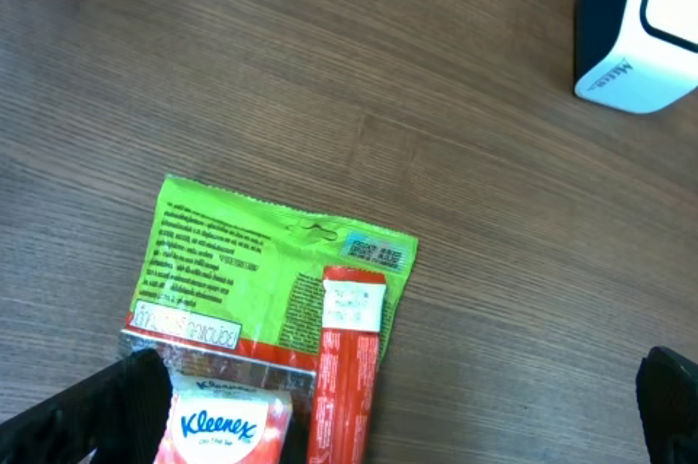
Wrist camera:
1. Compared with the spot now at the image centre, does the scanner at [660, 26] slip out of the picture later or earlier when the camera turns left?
Earlier
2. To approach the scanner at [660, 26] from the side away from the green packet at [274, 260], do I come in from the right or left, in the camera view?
Right
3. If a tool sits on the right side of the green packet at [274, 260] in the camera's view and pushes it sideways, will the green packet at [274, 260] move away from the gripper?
Yes
